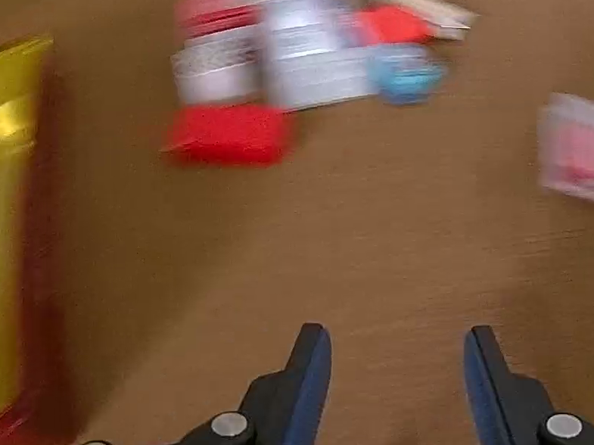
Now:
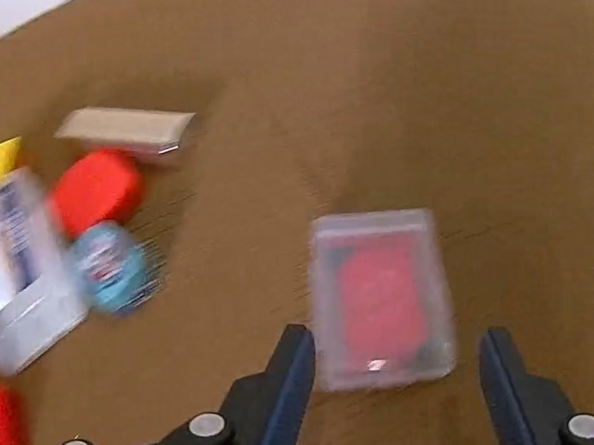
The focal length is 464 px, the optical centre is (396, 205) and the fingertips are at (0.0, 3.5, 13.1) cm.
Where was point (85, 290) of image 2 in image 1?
[385, 75]
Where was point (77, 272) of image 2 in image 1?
[382, 62]
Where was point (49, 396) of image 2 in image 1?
[317, 137]
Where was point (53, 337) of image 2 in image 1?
[338, 98]
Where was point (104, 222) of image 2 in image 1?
[412, 43]
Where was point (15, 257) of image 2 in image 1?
[340, 30]
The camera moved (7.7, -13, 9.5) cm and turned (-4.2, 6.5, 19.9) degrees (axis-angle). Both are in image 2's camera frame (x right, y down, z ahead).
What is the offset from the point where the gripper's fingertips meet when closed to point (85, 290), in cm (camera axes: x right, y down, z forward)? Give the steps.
Same point in image 1: (385, 75)
Lens distortion: too large to triangulate
Depth by eye ~ 17.7 cm
Right of the camera ~ -14.4 cm
Down from the camera ~ 3.9 cm
Offset = (right, down, depth) - fingertips = (-14.4, 3.9, 17.7) - (0.0, 3.5, 13.1) = (-14.4, 0.4, 4.6) cm
Is that point where the fingertips would close? no
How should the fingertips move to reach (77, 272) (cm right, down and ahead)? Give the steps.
Same point in image 1: (382, 62)
Lens distortion: too large to triangulate
Depth by eye ~ 17.3 cm
Right of the camera ~ -14.5 cm
Down from the camera ~ 3.0 cm
Offset = (right, down, depth) - fingertips = (-14.5, 3.0, 17.3) - (0.0, 3.5, 13.1) = (-14.5, -0.5, 4.2) cm
Is that point where the fingertips would close? no
